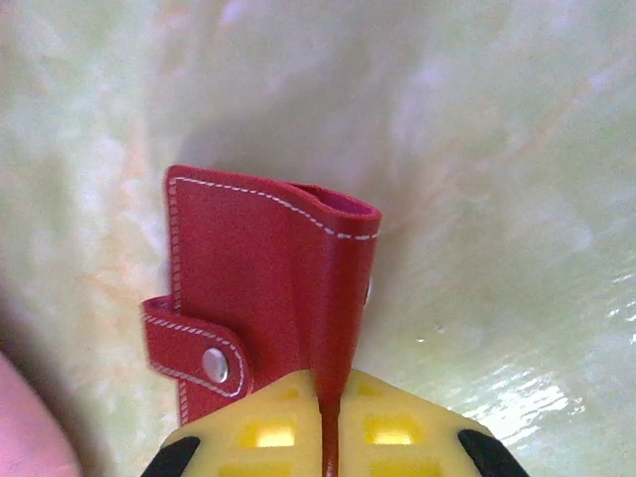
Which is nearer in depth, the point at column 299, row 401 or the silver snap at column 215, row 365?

The point at column 299, row 401

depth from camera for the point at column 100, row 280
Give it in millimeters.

145 millimeters

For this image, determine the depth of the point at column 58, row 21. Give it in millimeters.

124 millimeters

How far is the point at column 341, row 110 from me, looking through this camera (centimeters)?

9.8 centimeters

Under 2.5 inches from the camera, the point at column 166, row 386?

No

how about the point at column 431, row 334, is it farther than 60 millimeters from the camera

Yes

